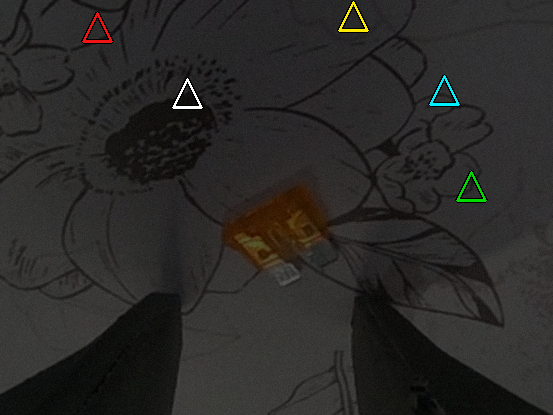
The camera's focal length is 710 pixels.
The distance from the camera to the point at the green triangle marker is 5.3 in.
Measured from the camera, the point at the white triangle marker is 4.9 in away.
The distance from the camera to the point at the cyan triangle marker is 4.9 in.
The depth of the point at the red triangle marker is 4.7 in.
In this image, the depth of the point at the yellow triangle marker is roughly 4.6 in.
